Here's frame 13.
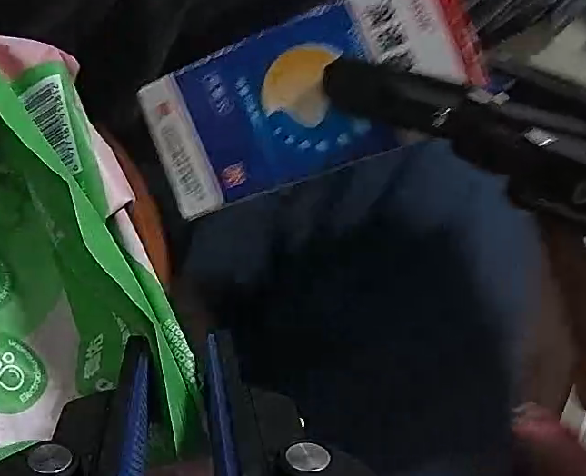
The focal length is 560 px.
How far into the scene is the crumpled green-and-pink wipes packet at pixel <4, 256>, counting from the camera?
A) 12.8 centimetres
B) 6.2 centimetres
A
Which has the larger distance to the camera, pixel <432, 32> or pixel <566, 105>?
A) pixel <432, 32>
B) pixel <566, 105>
B
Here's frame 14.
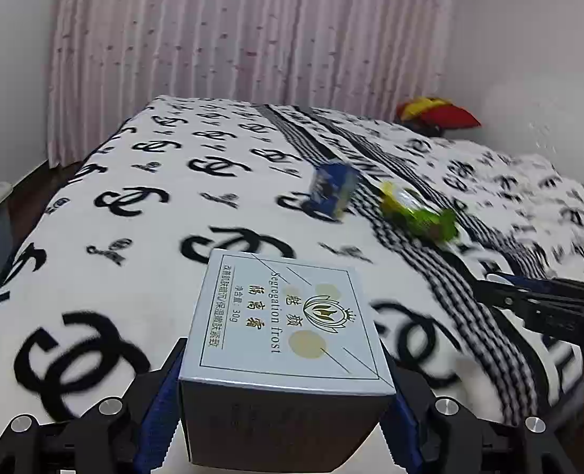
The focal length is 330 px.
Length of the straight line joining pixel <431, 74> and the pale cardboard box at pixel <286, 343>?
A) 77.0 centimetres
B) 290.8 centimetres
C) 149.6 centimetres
B
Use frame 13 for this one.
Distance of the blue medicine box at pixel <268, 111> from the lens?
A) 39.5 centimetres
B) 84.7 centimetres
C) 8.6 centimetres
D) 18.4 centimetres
D
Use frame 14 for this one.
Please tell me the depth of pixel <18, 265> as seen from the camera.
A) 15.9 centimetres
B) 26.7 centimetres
B
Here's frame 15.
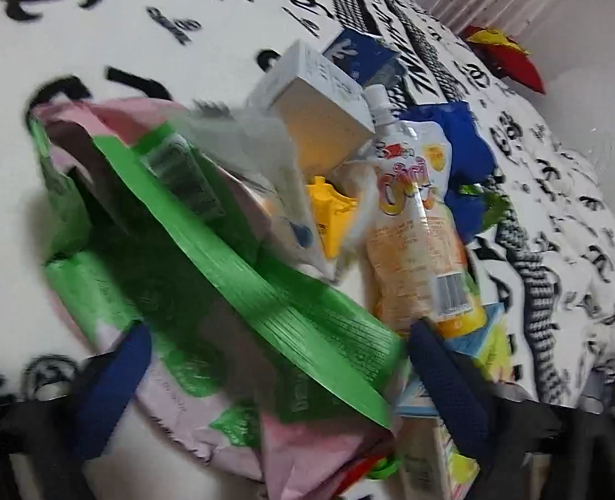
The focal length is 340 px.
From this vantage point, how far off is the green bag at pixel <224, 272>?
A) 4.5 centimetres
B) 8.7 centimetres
B
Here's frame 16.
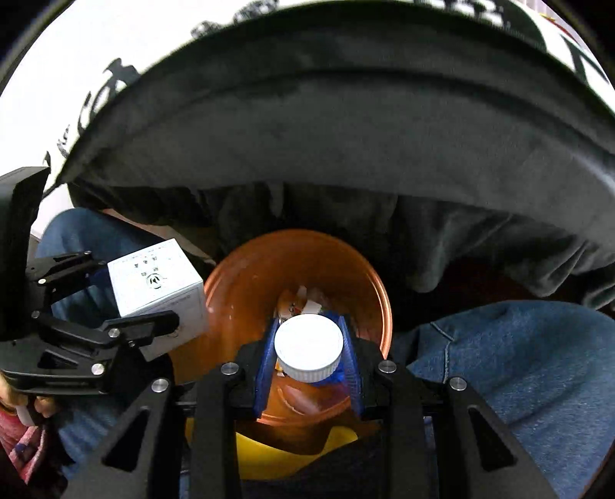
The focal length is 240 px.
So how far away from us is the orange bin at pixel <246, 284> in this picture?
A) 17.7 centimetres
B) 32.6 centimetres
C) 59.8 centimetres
B
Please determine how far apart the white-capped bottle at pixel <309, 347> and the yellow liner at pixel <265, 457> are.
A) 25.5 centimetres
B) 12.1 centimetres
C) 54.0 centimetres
A
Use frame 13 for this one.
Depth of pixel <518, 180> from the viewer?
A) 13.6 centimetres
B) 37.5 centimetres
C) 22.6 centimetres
A
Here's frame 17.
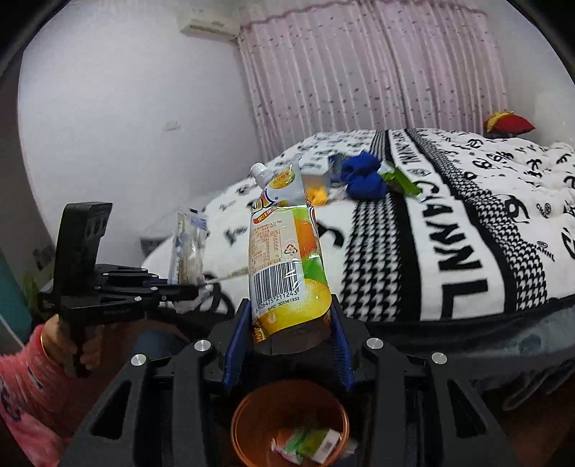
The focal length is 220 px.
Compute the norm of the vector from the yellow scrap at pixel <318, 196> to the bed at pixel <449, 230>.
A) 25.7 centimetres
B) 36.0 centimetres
A
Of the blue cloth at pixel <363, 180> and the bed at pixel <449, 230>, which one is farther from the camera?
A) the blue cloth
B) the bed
A
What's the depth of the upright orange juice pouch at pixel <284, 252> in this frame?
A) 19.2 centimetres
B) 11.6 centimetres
B
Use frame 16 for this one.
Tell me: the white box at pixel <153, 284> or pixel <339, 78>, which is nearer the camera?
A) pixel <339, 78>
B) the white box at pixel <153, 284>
A
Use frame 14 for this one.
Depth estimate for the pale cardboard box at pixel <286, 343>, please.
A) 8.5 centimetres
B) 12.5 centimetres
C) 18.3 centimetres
A
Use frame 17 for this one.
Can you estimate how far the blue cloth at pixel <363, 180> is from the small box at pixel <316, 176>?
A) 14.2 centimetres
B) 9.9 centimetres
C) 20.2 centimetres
B
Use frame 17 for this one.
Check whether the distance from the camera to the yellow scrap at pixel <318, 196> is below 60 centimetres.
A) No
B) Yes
B
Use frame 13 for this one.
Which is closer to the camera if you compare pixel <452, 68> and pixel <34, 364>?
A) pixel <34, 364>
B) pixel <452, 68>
A
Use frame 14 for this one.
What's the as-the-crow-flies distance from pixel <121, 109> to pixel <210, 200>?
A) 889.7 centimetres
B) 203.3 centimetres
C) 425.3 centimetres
B
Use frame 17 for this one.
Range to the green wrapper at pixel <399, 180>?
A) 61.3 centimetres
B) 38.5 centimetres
B
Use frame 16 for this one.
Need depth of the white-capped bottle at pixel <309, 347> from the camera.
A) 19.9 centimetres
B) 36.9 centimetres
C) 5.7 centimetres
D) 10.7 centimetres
D
